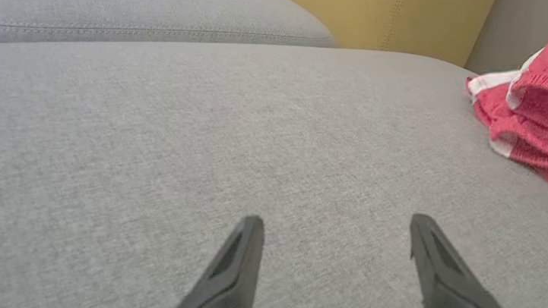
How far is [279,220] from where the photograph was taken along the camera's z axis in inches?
6.65

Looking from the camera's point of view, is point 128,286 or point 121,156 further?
point 121,156

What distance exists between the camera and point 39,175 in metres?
0.17

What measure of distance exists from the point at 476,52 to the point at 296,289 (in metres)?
0.88

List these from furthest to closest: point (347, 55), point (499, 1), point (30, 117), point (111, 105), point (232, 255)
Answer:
point (499, 1) → point (347, 55) → point (111, 105) → point (30, 117) → point (232, 255)

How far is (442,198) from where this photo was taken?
20.9 cm

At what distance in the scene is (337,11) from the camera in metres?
0.76

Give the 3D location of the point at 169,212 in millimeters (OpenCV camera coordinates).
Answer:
(-43, 25, 162)

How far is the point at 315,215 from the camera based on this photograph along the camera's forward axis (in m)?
0.18

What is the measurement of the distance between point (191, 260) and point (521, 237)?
18.4 cm

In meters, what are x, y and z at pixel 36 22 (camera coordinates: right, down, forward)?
(-0.262, -0.146, 0.470)

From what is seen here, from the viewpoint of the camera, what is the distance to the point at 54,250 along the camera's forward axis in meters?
0.14

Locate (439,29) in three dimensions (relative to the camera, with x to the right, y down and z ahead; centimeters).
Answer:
(32.7, -24.9, 72.0)

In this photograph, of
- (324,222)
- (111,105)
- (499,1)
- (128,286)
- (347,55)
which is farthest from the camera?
(499,1)

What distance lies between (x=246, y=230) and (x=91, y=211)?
0.286ft

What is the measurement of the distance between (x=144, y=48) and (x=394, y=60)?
30.7 cm

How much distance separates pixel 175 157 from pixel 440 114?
9.41 inches

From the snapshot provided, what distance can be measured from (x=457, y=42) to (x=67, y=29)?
2.292ft

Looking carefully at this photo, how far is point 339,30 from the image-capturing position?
76.5 centimetres

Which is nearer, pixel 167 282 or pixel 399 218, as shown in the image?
pixel 167 282

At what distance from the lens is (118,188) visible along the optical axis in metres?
0.17

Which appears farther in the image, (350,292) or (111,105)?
(111,105)

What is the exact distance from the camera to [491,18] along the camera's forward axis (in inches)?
31.12
